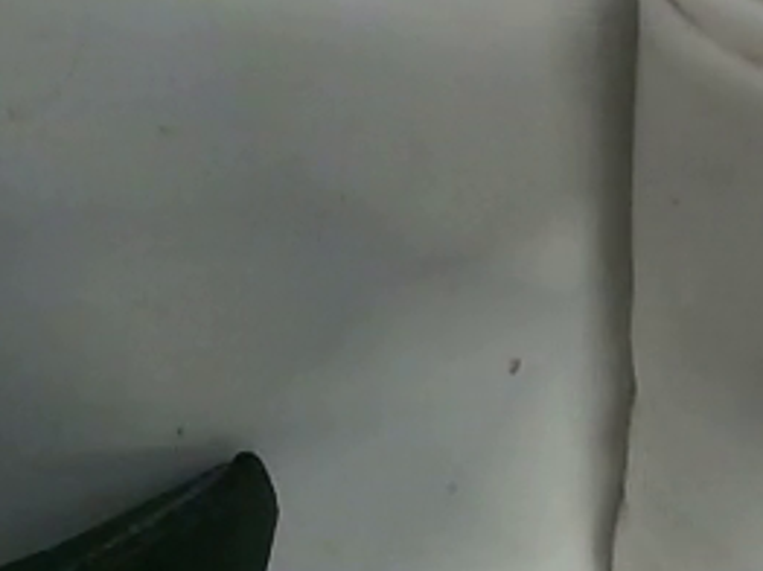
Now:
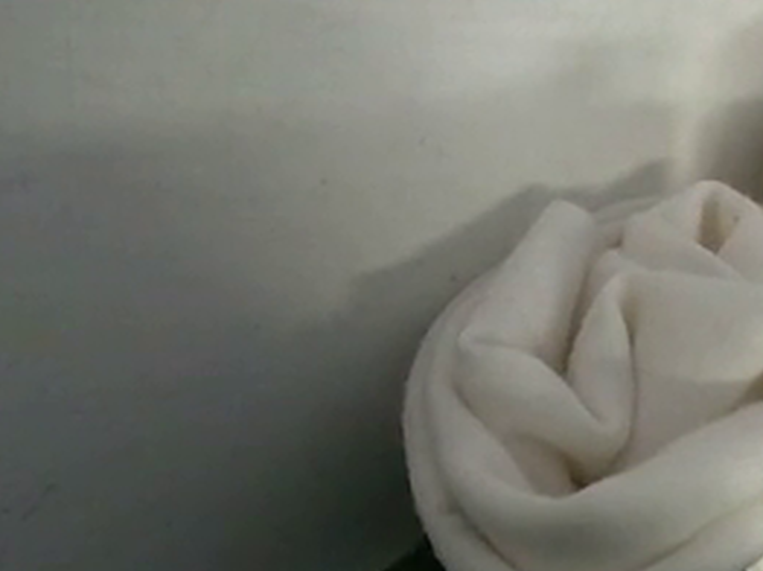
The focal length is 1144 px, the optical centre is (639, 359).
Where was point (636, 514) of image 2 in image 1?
moved
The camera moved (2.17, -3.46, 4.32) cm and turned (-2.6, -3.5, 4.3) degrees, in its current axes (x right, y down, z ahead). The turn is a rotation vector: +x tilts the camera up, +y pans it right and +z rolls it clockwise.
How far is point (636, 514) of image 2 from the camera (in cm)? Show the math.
Match in image 1: it moved, so can't triangulate
Depth by eye ≈ 10.7 cm
